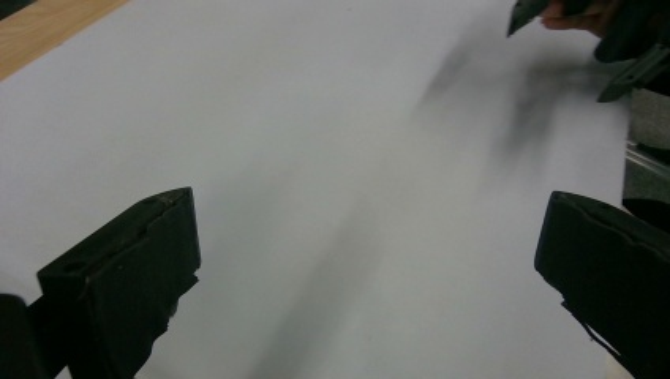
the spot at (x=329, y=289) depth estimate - 9.0 inches
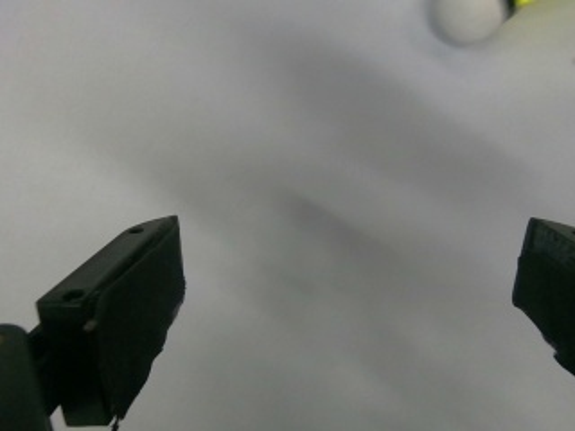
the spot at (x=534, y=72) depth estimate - 6.4 inches
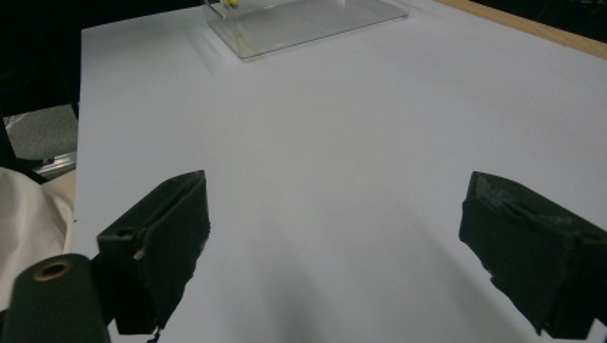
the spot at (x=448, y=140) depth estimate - 9.6 inches
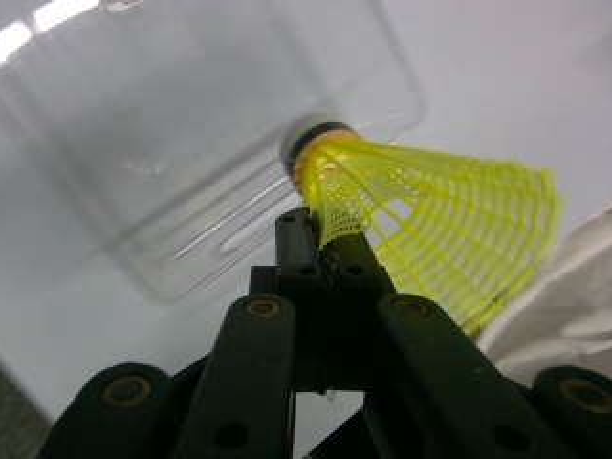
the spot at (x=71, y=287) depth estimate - 8.6 inches
